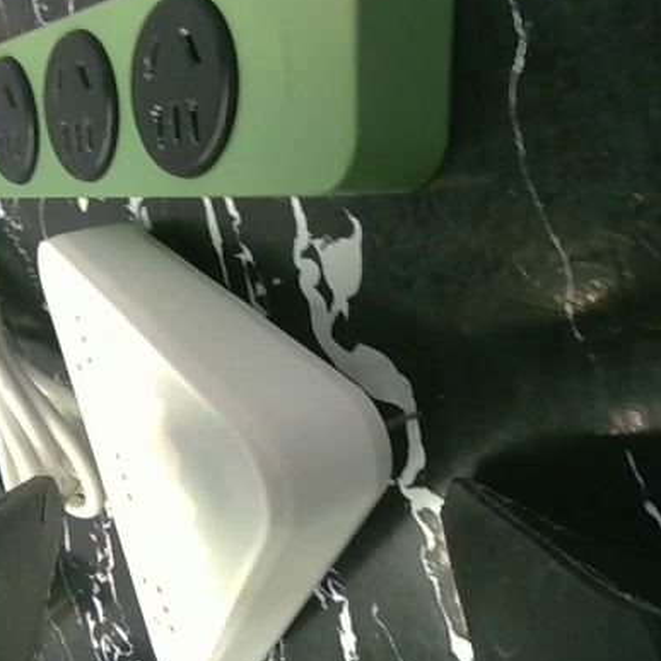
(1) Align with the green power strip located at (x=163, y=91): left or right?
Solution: left
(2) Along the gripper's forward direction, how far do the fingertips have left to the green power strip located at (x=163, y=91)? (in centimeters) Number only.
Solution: 6.5
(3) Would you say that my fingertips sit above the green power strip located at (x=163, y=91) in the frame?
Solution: no
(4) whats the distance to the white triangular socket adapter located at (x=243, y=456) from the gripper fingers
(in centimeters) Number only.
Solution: 2.6
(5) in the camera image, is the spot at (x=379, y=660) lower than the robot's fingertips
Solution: yes
